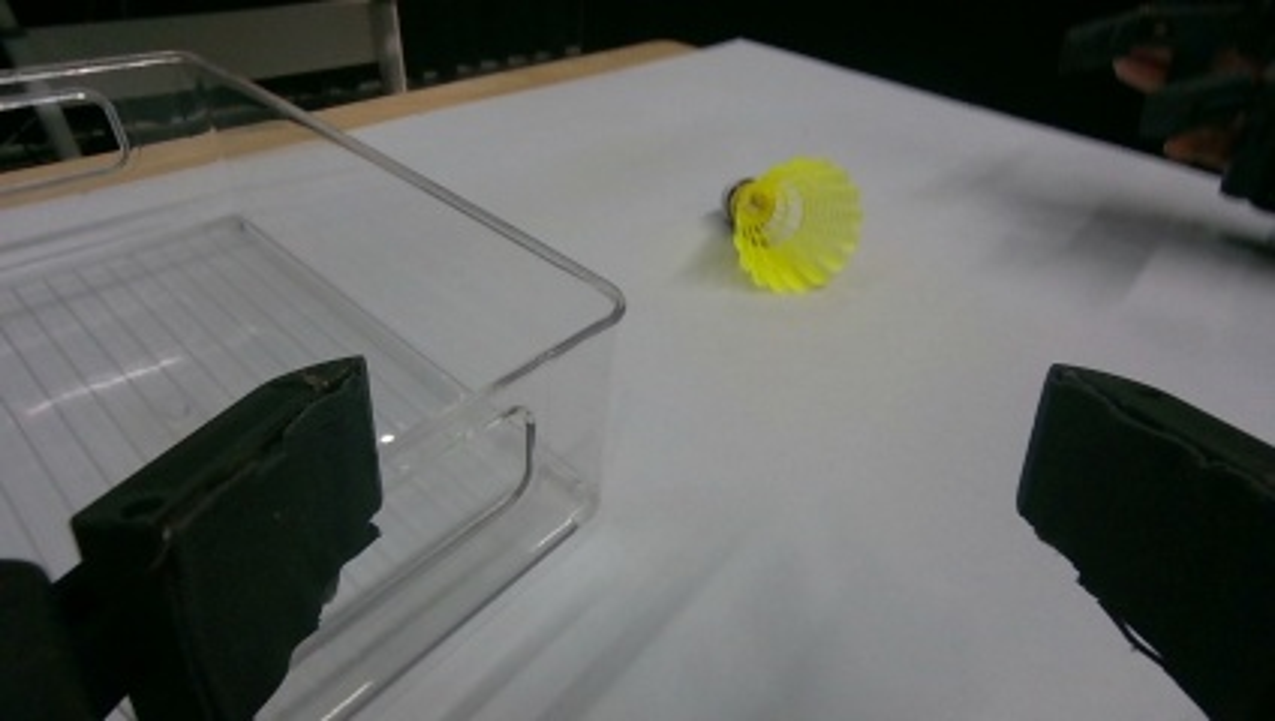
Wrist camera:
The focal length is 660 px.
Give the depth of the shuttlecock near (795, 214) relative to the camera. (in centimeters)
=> 32.3 cm
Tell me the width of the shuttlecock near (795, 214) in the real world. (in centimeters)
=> 6.3 cm
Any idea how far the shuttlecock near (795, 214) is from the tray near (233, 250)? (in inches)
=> 10.5 in
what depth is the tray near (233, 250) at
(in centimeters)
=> 29.8 cm
